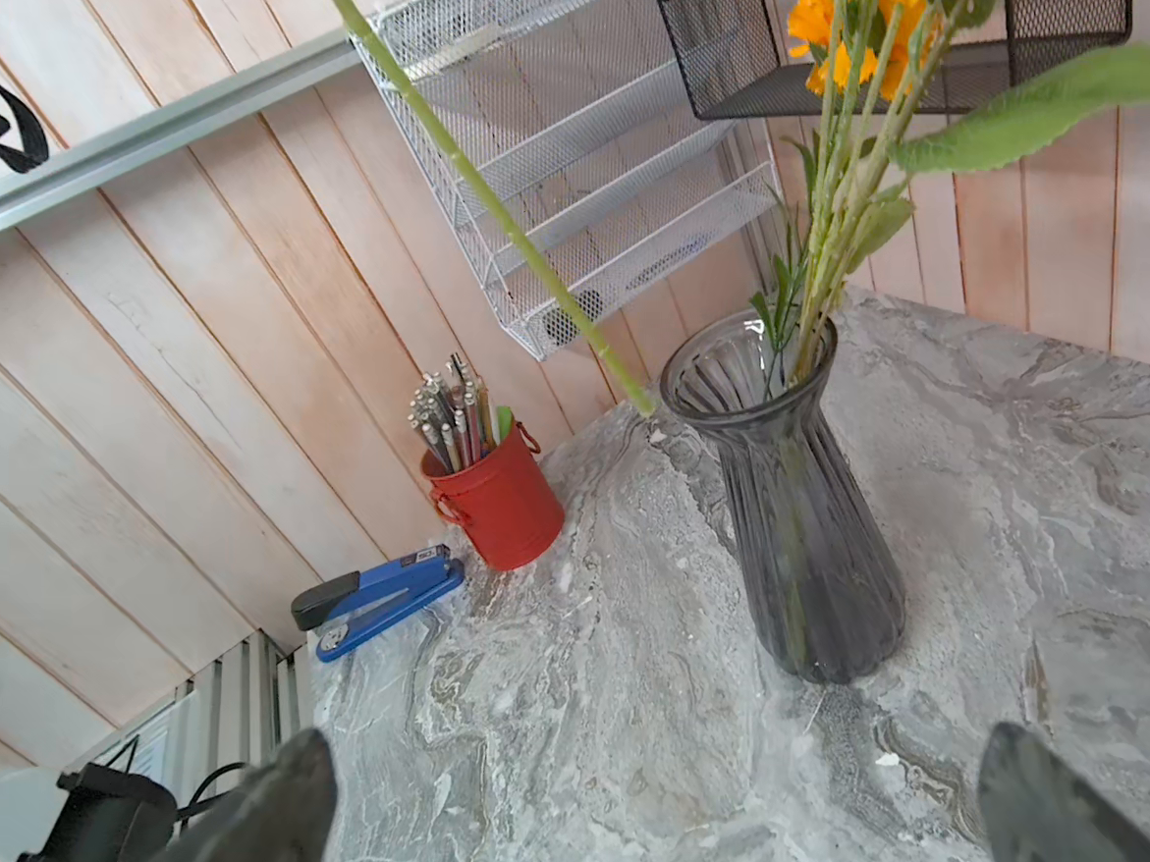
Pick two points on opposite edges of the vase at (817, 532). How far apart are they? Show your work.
Real span ~ 22.3 cm
Edges: (730, 317), (874, 670)
Span in the image = sqrt((874 - 730)**2 + (670 - 317)**2) = 381 px
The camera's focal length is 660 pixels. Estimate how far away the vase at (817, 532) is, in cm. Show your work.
Distance from the camera = focal length * real span / span in the image = 660 * 22.3 / 381 = 38.6 cm
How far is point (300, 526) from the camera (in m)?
0.708
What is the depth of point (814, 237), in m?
0.336
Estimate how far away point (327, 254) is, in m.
0.654
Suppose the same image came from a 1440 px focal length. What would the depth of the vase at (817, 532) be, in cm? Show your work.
Distance from the camera = focal length * real span / span in the image = 1440 * 22.3 / 381 = 84.3 cm
